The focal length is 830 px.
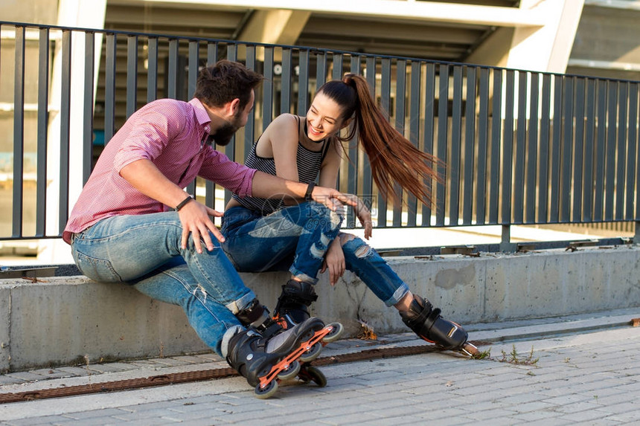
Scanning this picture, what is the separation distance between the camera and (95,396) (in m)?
3.68

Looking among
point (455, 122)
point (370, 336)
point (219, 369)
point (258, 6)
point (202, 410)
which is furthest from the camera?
point (258, 6)

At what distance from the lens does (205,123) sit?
411 cm

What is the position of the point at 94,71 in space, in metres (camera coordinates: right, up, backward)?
(-1.28, 0.81, -4.69)

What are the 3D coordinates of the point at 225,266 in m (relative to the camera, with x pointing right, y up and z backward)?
(-0.43, -0.24, -3.75)

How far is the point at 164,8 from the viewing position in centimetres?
1359

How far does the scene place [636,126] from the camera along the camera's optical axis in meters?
7.29

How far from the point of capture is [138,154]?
12.1 feet

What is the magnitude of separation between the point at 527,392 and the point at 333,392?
0.93m

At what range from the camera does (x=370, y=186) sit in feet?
18.8

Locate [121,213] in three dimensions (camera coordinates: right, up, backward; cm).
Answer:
(-96, 0, -398)

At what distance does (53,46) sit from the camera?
1008 centimetres

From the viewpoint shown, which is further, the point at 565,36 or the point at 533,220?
the point at 565,36

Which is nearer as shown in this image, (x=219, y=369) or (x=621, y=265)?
(x=219, y=369)

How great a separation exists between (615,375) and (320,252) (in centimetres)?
169

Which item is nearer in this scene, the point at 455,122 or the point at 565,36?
the point at 455,122

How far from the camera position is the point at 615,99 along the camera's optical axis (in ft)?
23.3

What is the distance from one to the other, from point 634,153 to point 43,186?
16.7ft

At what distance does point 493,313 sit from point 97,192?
3165mm

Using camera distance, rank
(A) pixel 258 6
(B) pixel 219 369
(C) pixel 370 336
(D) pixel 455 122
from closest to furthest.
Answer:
(B) pixel 219 369, (C) pixel 370 336, (D) pixel 455 122, (A) pixel 258 6

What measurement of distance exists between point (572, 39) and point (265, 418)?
39.7 feet

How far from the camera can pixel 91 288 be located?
13.9 feet

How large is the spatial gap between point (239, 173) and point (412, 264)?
1556 millimetres
